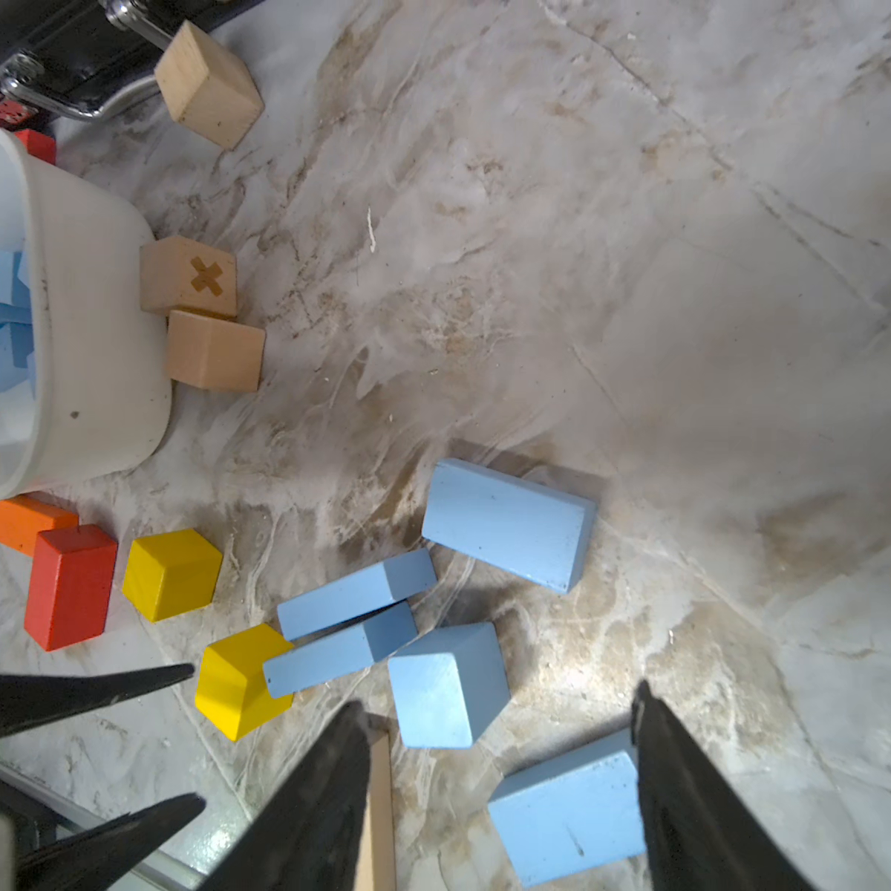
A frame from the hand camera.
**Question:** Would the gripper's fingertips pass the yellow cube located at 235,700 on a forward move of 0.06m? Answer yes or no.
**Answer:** No

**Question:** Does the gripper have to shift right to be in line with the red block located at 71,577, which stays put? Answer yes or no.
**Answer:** No

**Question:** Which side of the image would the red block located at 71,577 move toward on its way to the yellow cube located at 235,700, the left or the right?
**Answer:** right

